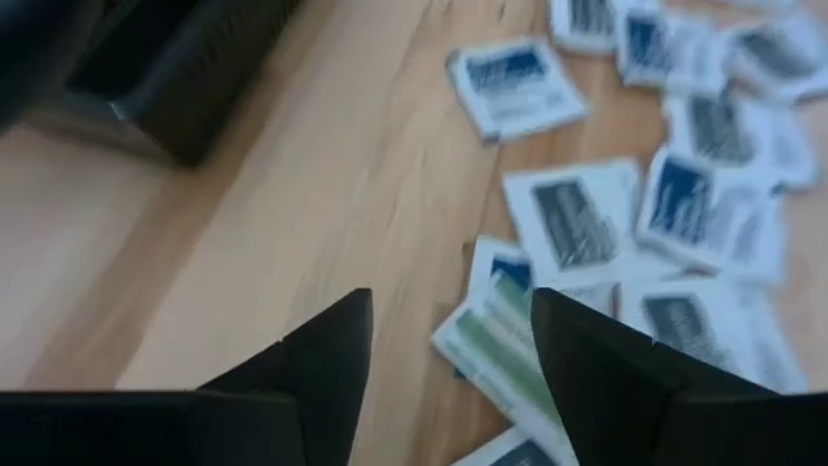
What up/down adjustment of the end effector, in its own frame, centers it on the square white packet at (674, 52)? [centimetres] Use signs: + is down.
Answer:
-7.0
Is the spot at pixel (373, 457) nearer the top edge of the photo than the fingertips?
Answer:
no
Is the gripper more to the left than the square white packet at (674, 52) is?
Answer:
yes
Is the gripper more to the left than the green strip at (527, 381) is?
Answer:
yes
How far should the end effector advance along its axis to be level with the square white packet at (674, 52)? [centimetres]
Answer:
11.4
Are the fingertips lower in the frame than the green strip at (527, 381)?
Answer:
no
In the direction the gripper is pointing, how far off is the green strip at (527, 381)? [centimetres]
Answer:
1.2
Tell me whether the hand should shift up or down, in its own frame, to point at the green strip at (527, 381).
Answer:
down
